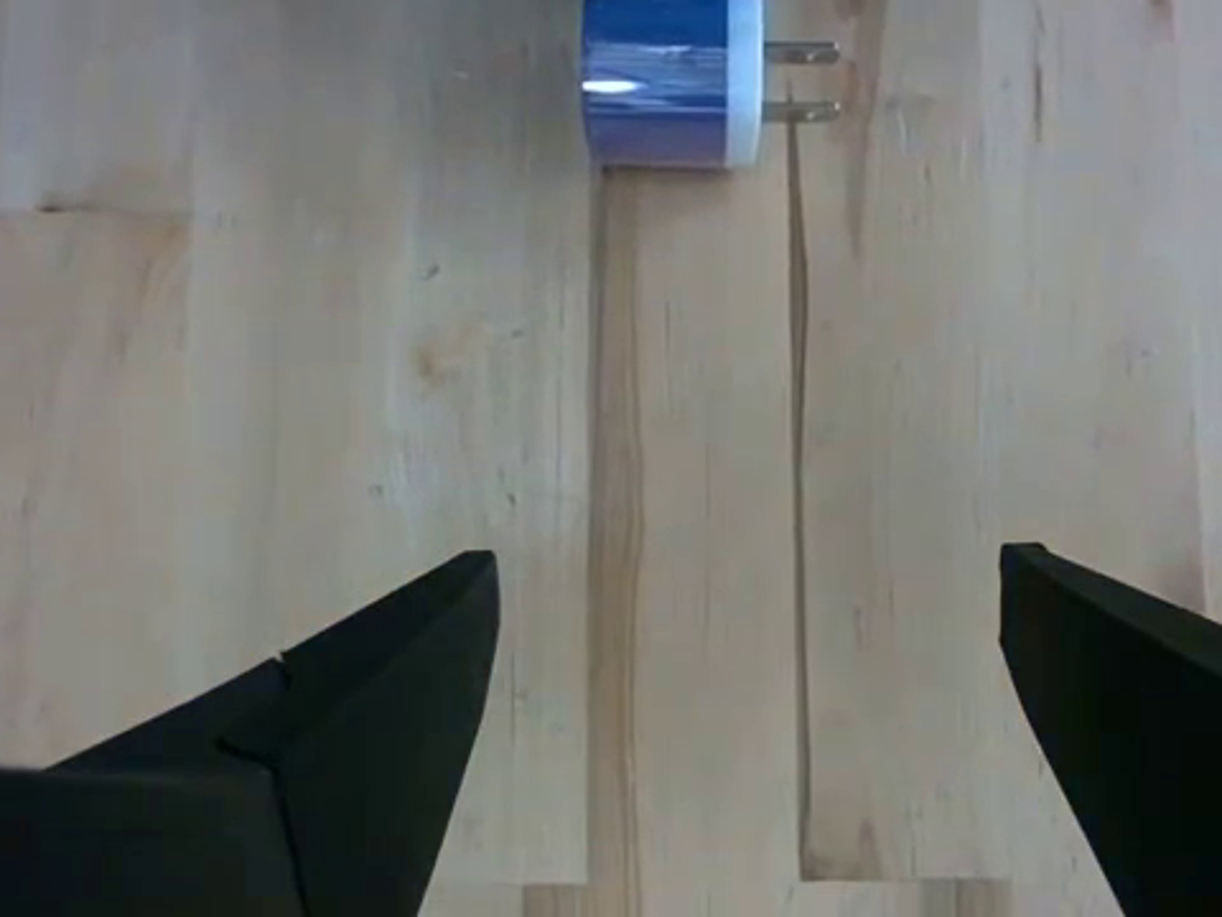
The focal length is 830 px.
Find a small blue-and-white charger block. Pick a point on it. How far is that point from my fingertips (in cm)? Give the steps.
Where the fingertips would meet: at (769, 592), depth ≈ 10.9 cm
Small blue-and-white charger block: at (673, 72), depth ≈ 15.4 cm
Ahead = object depth − fingertip depth = 15.4 − 10.9 = 4.5 cm
Right of the fingertips ≈ -1.3 cm
Down from the fingertips ≈ -8.9 cm
Straight-line distance = √(ahead² + right² + down²) = √(4.5² + (-1.3)² + (-8.9)²) = 10.1 cm
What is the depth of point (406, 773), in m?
0.078
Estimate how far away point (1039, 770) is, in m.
0.172
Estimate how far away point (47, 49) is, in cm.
18.3
